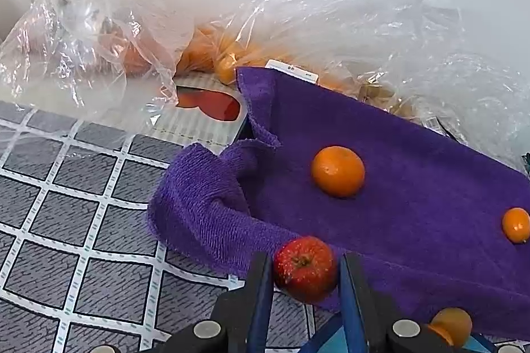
width of the small red apple at <305, 268> (mm): 22
the small red apple at <305, 268> to the purple towel at <424, 212> dist (mm): 205
the purple towel at <424, 212> or the small red apple at <305, 268> farther away: purple towel
